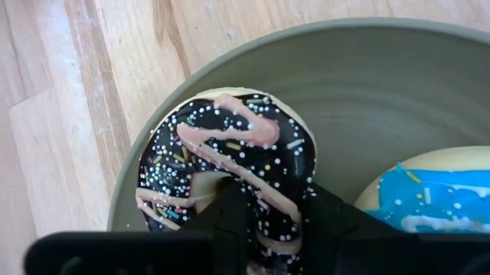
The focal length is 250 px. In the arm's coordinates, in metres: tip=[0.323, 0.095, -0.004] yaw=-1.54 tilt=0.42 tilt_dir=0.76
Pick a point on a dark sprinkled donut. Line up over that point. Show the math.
Dark sprinkled donut: at (229, 153)
Where the gripper would land: (270, 180)
Gap right in the image ≈ -0.008 m
Gap up in the image ≈ 0.014 m
Image right, in the arm's axes = (cos(yaw), sin(yaw)) = (cos(-1.54), sin(-1.54)) = (0.031, -1.000)
Image up, in the arm's axes = (-sin(yaw), cos(yaw)) = (1.000, 0.031)
Move = gap right × image right + gap up × image up = -0.008 × (0.031, -1.000) + 0.014 × (1.000, 0.031) = (0.014, 0.008) m
Goal = tip + move = (0.323, 0.095) + (0.014, 0.008) = (0.337, 0.103) m
Distance to move = √(0.014² + 0.008²) = 0.016 m
Already lined up (within 0.02 m)? 0.016 < 0.02, so yes
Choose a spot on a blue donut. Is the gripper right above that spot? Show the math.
Blue donut: at (429, 190)
Where the gripper would land: (270, 180)
Gap right in the image ≈ 0.050 m
Gap up in the image ≈ 0.005 m (measured in the arm's xy plane; from this camera angle, the point appears below the landing spot)
Image right, in the arm's axes = (cos(yaw), sin(yaw)) = (cos(-1.54), sin(-1.54)) = (0.031, -1.000)
Image up, in the arm's axes = (-sin(yaw), cos(yaw)) = (1.000, 0.031)
Move = gap right × image right + gap up × image up = 0.050 × (0.031, -1.000) + 0.005 × (1.000, 0.031) = (0.007, -0.050) m
Goal = tip + move = (0.323, 0.095) + (0.007, -0.050) = (0.330, 0.045) m
Distance to move = √(0.007² + (-0.050)²) = 0.050 m
Lined up (within 0.02 m)? 0.050 ≥ 0.02, so no
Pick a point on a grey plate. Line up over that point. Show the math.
Grey plate: at (367, 84)
Where the gripper would land: (270, 180)
Gap right in the image ≈ 0.038 m
Gap up in the image ≈ 0.040 m
Image right, in the arm's axes = (cos(yaw), sin(yaw)) = (cos(-1.54), sin(-1.54)) = (0.031, -1.000)
Image up, in the arm's axes = (-sin(yaw), cos(yaw)) = (1.000, 0.031)
Move = gap right × image right + gap up × image up = 0.038 × (0.031, -1.000) + 0.040 × (1.000, 0.031) = (0.041, -0.037) m
Goal = tip + move = (0.323, 0.095) + (0.041, -0.037) = (0.364, 0.058) m
Distance to move = √(0.041² + (-0.037)²) = 0.055 m
Already lined up (within 0.02 m)? 0.055 ≥ 0.02, so no
